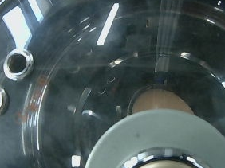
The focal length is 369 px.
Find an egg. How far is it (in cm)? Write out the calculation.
Pixel: (157, 102)
Edge pixels: (135, 100), (184, 101)
Span in pixels = √((184 - 135)² + (101 - 100)²) = 49 px
Actual span ≈ 3.7 cm
Depth = focal length · actual span / span in pixels = 369 · 3.7 / 49 = 27.9 cm
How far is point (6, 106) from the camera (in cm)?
22.3
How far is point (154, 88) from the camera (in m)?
0.279
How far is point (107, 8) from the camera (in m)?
0.234
